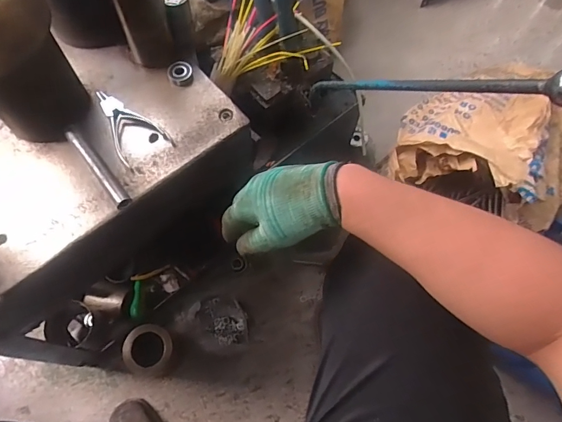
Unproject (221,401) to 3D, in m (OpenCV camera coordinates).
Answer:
(-0.121, 0.387, 0.834)

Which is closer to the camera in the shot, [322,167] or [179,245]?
[322,167]

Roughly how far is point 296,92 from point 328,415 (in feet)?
1.637

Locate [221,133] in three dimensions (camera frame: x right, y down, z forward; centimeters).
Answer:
(-8.1, -10.6, 56.2)

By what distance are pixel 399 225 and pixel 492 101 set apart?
68.6 cm

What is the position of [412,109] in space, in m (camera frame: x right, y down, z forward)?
(0.291, -0.225, 0.932)

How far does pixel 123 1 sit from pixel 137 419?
713 mm

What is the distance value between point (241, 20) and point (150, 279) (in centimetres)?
56.9

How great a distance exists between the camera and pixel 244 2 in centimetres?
67.0

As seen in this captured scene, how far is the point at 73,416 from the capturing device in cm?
80.6

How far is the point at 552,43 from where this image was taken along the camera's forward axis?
4.446 ft

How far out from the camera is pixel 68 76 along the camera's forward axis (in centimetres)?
53.1

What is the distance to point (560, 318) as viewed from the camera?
14.17 inches

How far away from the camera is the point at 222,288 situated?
910 millimetres

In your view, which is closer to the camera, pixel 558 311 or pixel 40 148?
pixel 558 311

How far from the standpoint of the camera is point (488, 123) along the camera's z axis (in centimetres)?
90.4

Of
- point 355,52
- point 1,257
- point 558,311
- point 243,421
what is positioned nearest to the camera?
point 558,311

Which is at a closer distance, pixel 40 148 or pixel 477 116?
pixel 40 148

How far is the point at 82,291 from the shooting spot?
844 mm

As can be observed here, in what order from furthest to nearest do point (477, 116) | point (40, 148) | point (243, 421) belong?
point (477, 116) > point (243, 421) > point (40, 148)

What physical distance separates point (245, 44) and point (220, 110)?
17.3cm

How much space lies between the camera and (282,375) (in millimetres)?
857

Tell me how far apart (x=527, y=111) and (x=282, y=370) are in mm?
746
